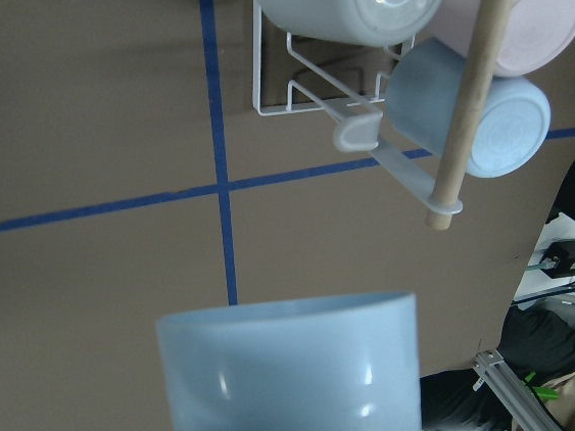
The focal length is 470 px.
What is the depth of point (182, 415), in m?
0.109
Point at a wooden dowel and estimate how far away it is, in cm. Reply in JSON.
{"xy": [495, 5], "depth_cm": 20.1}
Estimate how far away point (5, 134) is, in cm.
34.1
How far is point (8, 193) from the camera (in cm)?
36.8
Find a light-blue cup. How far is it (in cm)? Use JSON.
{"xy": [300, 388], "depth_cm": 9.6}
